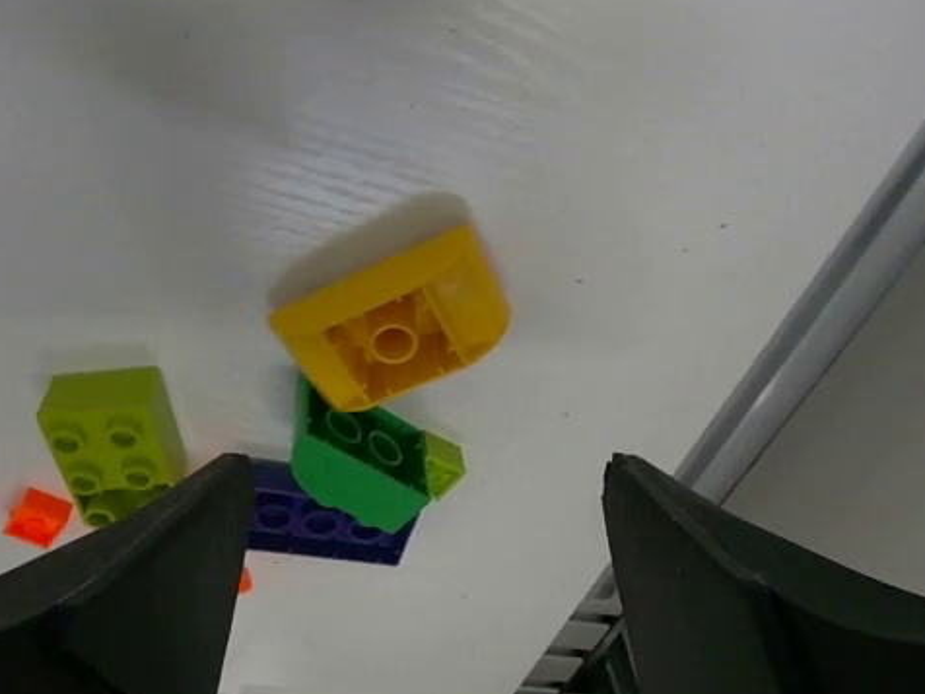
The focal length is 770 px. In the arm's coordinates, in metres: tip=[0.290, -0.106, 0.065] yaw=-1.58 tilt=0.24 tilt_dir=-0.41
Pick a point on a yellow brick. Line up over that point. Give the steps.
Yellow brick: at (393, 315)
Where the gripper would land: (402, 292)
Offset right in the image ≈ -0.003 m
Offset up in the image ≈ -0.007 m
Image right, in the arm's axes = (cos(yaw), sin(yaw)) = (cos(-1.58), sin(-1.58)) = (-0.009, -1.000)
Image up, in the arm's axes = (-sin(yaw), cos(yaw)) = (1.000, -0.009)
Move = offset right × image right + offset up × image up = -0.003 × (-0.009, -1.000) + (-0.007) × (1.000, -0.009) = (-0.007, 0.003) m
Goal = tip + move = (0.290, -0.106) + (-0.007, 0.003) = (0.283, -0.103) m
Length of the move = √((-0.007)² + 0.003²) = 0.008 m
Lined up to begin with (within 0.02 m)? 0.008 < 0.02, so yes
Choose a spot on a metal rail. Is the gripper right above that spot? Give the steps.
Metal rail: at (892, 232)
Where the gripper would land: (402, 292)
Offset right in the image ≈ 0.155 m
Offset up in the image ≈ -0.002 m
Image right, in the arm's axes = (cos(yaw), sin(yaw)) = (cos(-1.58), sin(-1.58)) = (-0.009, -1.000)
Image up, in the arm's axes = (-sin(yaw), cos(yaw)) = (1.000, -0.009)
Move = offset right × image right + offset up × image up = 0.155 × (-0.009, -1.000) + (-0.002) × (1.000, -0.009) = (-0.003, -0.155) m
Goal = tip + move = (0.290, -0.106) + (-0.003, -0.155) = (0.287, -0.261) m
Length of the move = √((-0.003)² + (-0.155)²) = 0.155 m
Lined up (within 0.02 m)? 0.155 ≥ 0.02, so no
